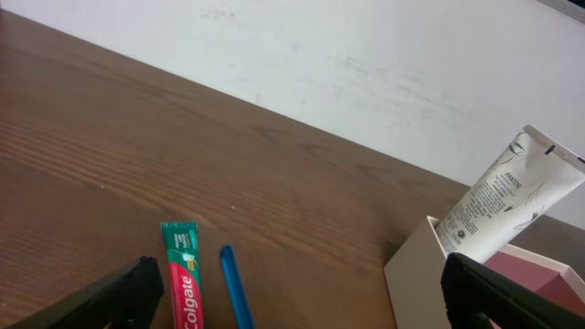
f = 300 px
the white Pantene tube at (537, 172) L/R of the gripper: Right.
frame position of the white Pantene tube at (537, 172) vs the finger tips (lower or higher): Higher.
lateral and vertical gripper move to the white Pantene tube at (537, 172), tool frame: 0.198 m right, then 0.038 m down.
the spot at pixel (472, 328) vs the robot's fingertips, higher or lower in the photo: Lower.
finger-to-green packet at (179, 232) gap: 0.220 m.
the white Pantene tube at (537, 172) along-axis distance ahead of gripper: 0.143 m.
